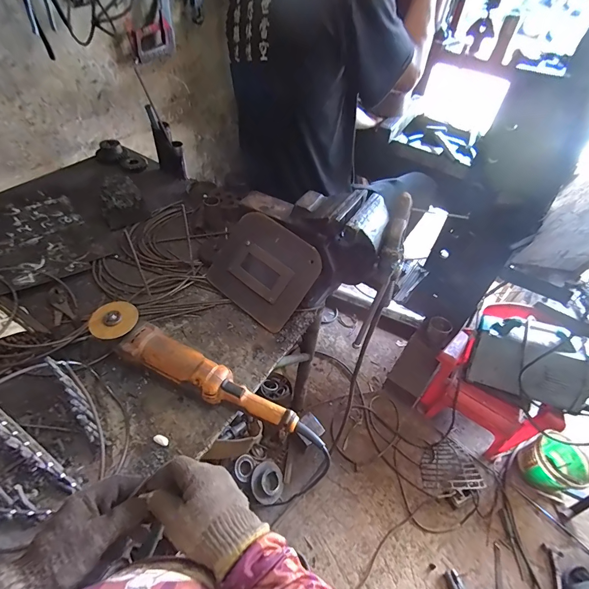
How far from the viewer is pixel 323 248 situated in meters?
0.663

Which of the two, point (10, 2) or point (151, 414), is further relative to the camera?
point (10, 2)

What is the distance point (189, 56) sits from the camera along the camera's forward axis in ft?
4.371

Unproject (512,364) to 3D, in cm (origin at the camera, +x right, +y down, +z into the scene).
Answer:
(79.1, 25.5, 123.1)

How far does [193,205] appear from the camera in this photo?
0.982m

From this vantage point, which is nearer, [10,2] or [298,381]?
[10,2]

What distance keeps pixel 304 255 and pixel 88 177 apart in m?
0.758

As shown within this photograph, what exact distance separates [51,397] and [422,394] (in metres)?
1.337

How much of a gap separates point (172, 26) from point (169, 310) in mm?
1038

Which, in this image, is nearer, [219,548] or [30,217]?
[219,548]

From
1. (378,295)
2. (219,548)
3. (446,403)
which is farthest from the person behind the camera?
(446,403)

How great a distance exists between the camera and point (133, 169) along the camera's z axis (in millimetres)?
1044

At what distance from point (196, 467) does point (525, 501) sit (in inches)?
57.48

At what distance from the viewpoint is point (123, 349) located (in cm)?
55.5

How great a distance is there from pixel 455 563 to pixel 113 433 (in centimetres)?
124.1

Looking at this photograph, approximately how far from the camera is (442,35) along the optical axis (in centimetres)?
106.0

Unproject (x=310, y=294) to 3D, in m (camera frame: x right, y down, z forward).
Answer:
(0.034, -0.001, 0.696)

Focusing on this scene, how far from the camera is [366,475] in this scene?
131.1 cm

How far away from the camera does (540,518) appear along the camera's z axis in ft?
4.118

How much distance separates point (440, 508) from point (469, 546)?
13.7cm

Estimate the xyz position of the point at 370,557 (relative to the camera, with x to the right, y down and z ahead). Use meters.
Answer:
(0.256, 0.885, 1.142)

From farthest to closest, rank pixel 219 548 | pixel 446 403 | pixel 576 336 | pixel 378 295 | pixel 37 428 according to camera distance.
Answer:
pixel 446 403, pixel 576 336, pixel 378 295, pixel 37 428, pixel 219 548

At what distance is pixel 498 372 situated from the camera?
1278 mm
